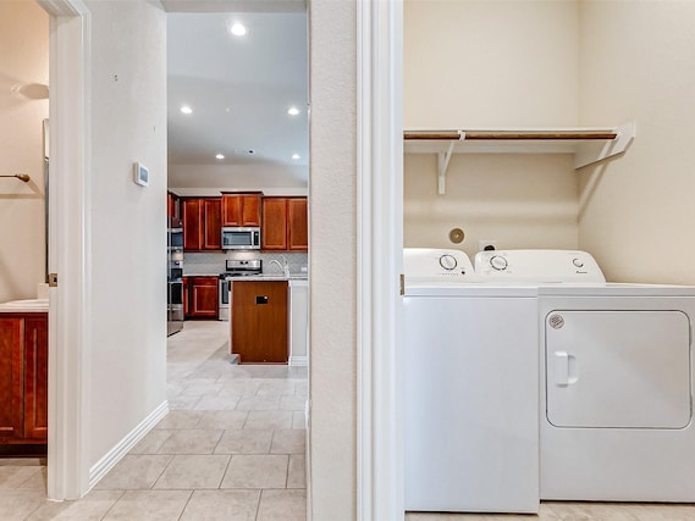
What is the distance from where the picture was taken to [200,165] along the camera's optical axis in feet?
23.4

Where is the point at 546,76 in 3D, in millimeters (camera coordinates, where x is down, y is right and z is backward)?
(-1085, 1170, -2245)

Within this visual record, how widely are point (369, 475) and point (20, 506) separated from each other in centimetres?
152

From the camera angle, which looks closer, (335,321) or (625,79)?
(335,321)

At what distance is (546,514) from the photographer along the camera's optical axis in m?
1.50

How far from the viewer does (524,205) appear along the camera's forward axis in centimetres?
225

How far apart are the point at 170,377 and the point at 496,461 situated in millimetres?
2851

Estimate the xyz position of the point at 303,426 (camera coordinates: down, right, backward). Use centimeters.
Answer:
(101, -27, -230)

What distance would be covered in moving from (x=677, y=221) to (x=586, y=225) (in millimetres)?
486

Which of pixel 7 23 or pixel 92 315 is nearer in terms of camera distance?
pixel 92 315

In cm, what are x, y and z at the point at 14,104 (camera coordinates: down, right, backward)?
(-96, -206, -230)

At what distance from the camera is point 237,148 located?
20.6 feet

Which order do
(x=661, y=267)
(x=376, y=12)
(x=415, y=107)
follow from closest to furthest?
(x=376, y=12)
(x=661, y=267)
(x=415, y=107)

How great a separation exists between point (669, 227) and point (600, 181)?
0.47 m

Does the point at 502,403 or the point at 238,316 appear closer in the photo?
the point at 502,403

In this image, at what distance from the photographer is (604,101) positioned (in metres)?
2.09

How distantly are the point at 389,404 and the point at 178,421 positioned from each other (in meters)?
1.87

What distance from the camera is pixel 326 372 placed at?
1.08 meters

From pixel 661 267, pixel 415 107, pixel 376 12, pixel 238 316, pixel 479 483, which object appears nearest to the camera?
pixel 376 12

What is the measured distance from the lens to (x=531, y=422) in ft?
4.87

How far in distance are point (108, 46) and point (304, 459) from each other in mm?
2244

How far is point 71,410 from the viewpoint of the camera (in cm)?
157

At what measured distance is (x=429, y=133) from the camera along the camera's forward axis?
6.33 feet
